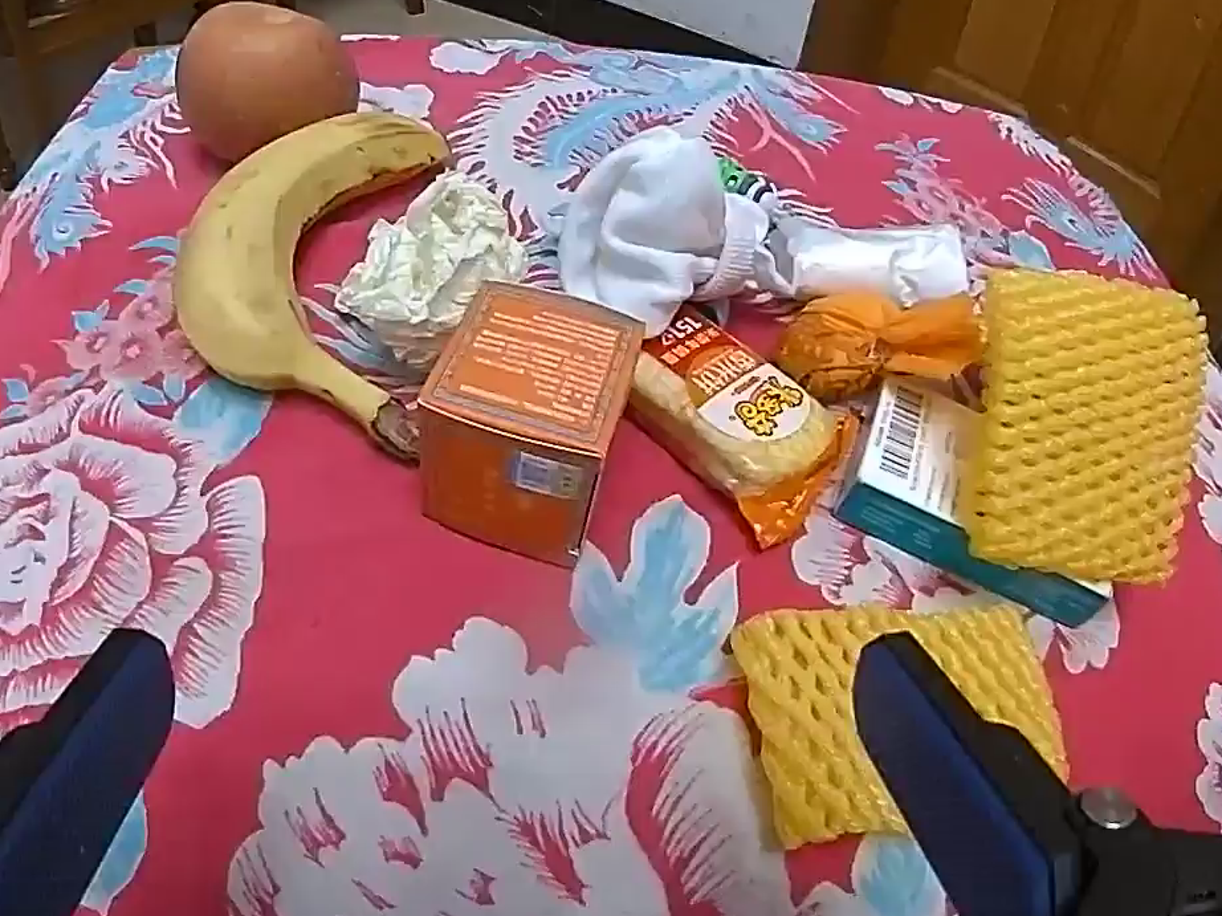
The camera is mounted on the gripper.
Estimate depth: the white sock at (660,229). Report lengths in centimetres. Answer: 21.9
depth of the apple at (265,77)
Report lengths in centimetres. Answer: 28.3
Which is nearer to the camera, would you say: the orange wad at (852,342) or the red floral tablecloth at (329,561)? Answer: red floral tablecloth
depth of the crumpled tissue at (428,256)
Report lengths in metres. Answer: 0.227
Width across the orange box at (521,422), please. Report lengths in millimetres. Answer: 44
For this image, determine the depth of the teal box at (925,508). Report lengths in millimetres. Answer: 202
